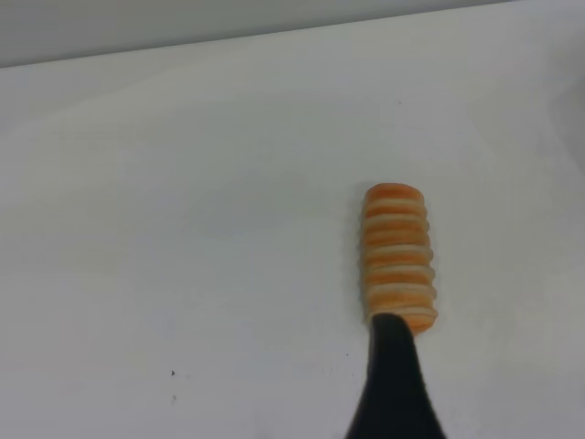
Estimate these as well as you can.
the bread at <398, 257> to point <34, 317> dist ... 333 mm.
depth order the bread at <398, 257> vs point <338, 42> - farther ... Point <338, 42>.
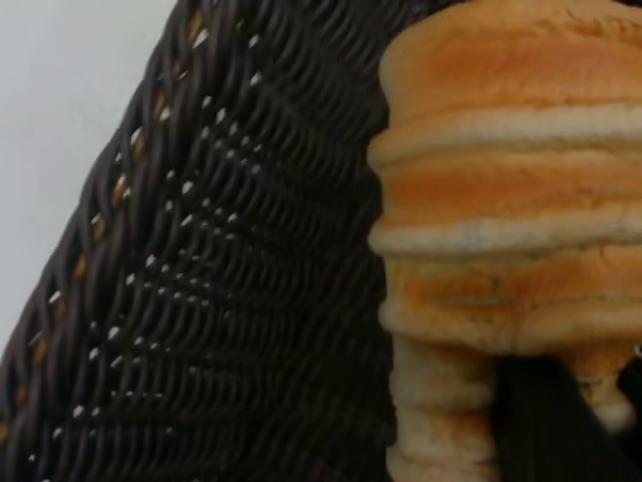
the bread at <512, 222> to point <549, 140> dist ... 16 mm.
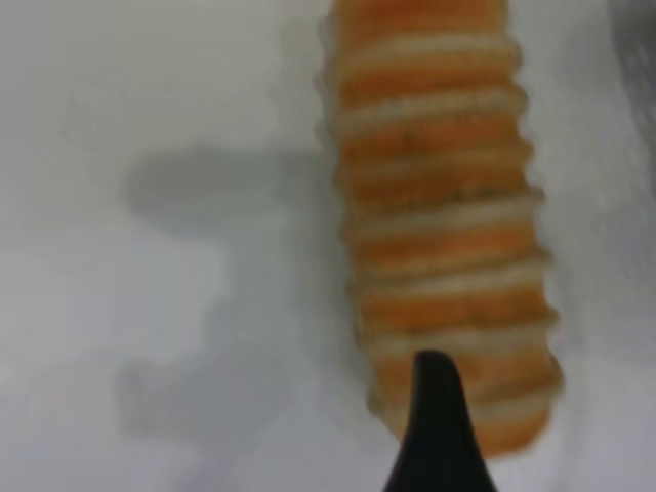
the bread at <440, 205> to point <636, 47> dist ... 111 mm.
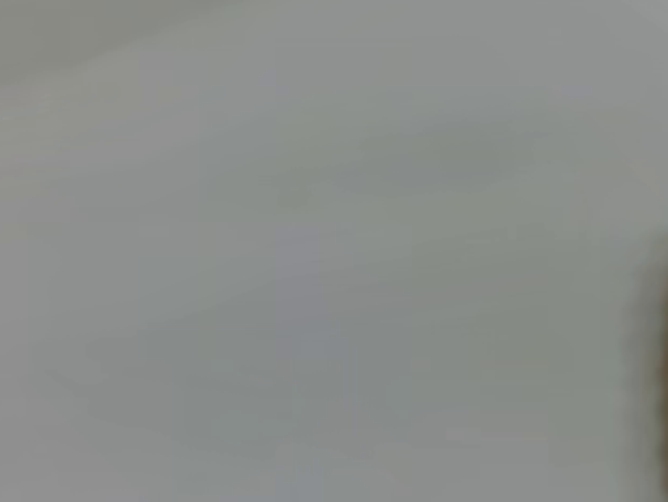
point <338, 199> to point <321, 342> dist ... 75 mm.
